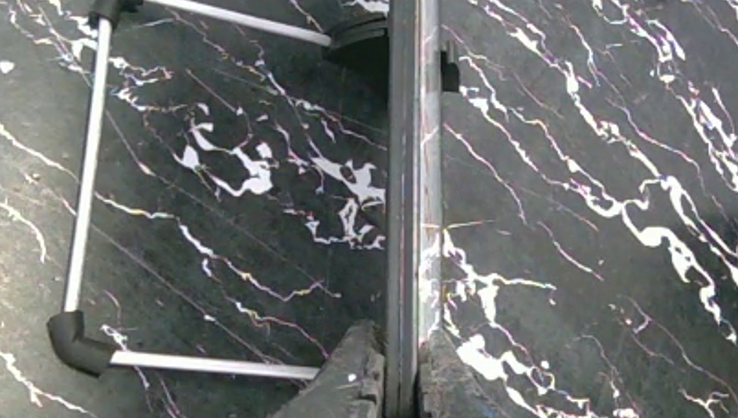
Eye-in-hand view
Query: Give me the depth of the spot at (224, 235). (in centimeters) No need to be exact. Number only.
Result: 32
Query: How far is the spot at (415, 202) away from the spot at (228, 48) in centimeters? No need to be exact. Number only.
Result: 24
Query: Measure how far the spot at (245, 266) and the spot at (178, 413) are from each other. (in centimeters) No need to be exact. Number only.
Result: 6
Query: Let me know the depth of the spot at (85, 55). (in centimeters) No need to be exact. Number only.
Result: 32
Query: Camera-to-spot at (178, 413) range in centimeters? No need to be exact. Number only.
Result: 29
